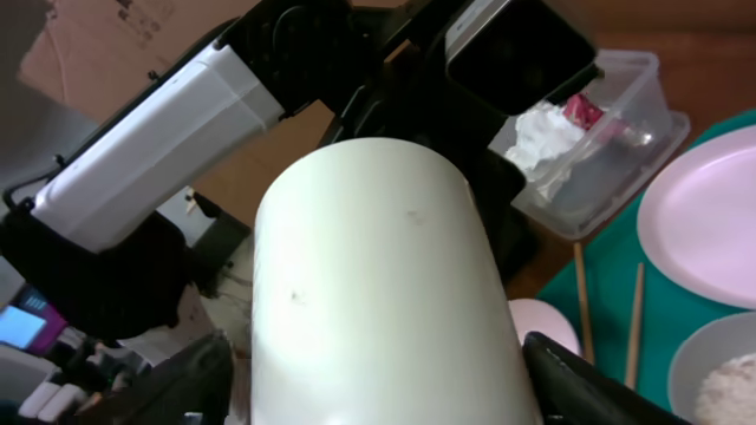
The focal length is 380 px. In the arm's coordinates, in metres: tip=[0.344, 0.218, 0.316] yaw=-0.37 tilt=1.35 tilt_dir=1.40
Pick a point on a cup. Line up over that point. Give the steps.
Cup: pixel (378, 294)
Spot straight below the gripper: (373, 351)
Error right in the image ~ 0.016 m
Error up in the image ~ 0.000 m
Image right, in the arm's axes = (cos(yaw), sin(yaw)) = (cos(-0.37), sin(-0.37)) = (0.932, -0.362)
Image up, in the arm's axes = (-sin(yaw), cos(yaw)) = (0.362, 0.932)
Move = error right * image right + error up * image up = 0.016 * (0.932, -0.362) + 0.000 * (0.362, 0.932) = (0.015, -0.006) m
Target = tip + move = (0.344, 0.218) + (0.015, -0.006) = (0.359, 0.212) m
Distance to move = sqrt(0.015**2 + (-0.006)**2) = 0.016 m
Lined up already (within 0.02 m)? 0.016 < 0.02, so yes
